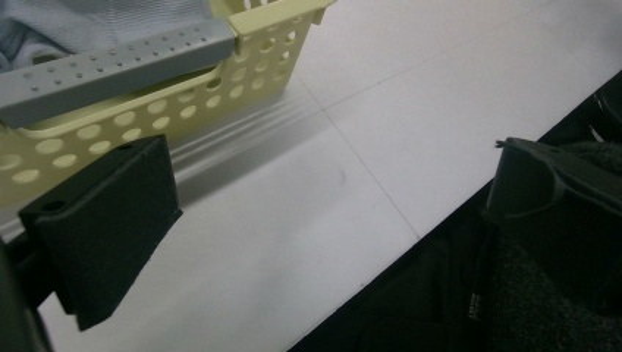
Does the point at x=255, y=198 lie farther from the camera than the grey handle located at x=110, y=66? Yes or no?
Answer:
yes
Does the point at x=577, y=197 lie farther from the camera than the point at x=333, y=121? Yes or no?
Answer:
no
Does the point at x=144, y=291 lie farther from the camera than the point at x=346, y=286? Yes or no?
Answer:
no
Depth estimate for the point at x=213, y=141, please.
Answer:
0.188 meters
